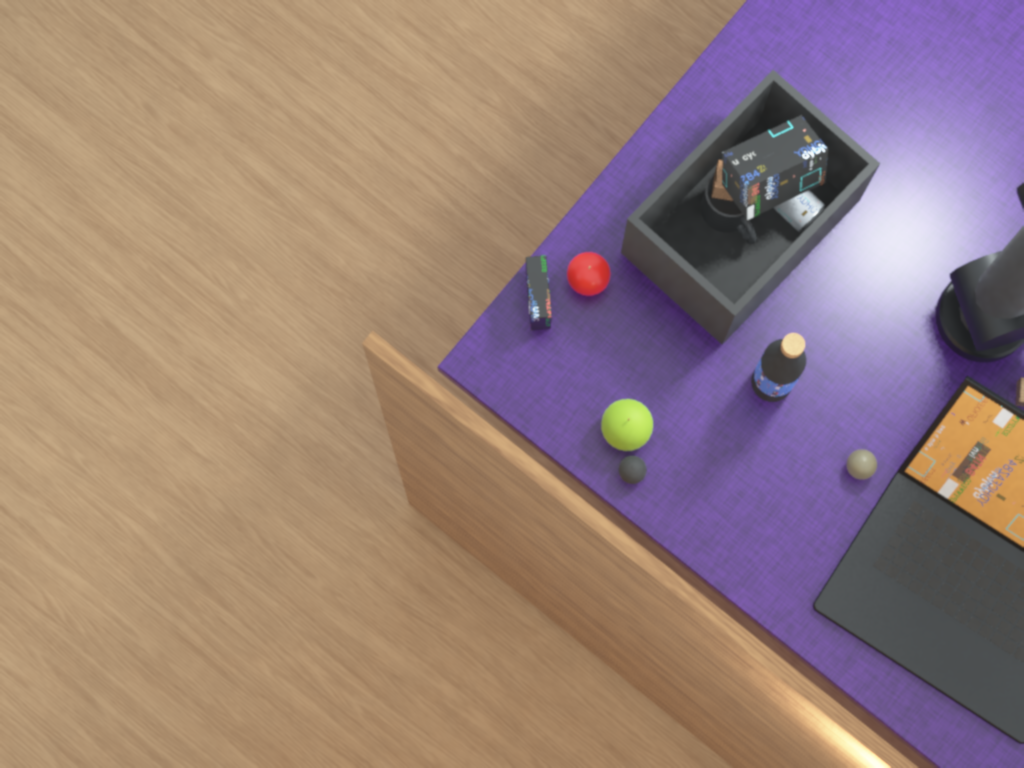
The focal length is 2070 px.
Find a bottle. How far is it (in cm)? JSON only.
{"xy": [779, 368], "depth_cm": 280.7}
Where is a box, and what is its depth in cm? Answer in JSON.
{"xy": [538, 293], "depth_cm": 292.3}
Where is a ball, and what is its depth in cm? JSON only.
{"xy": [861, 464], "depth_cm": 290.2}
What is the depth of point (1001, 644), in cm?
287.8
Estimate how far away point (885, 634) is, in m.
2.881
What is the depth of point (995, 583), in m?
2.897
